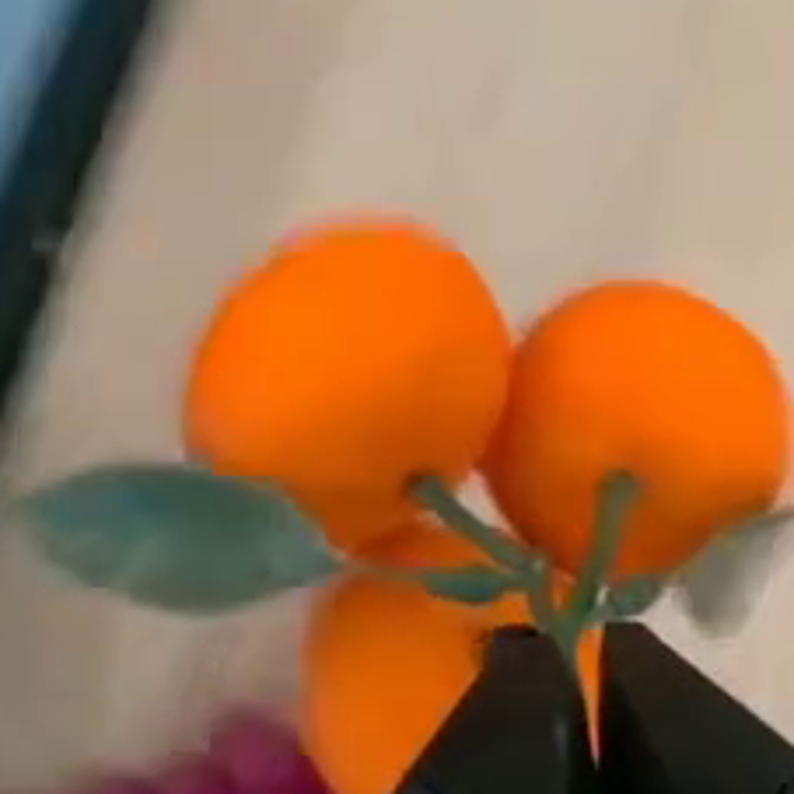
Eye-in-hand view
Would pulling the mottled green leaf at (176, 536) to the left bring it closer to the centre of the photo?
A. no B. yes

A. no

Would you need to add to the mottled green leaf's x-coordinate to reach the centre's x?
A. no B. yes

B. yes

